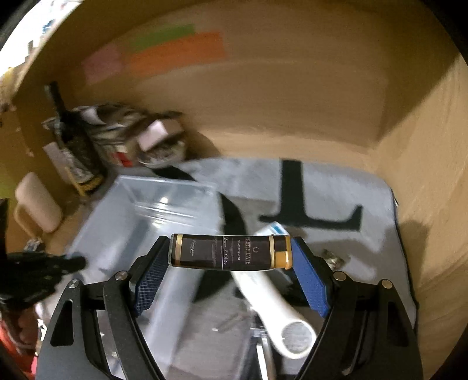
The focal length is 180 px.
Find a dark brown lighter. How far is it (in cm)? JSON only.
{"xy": [231, 252], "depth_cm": 10.8}
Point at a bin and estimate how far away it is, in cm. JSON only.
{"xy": [152, 210], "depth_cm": 27.9}
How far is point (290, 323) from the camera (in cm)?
12.9
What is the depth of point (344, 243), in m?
0.21
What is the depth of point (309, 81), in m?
0.25
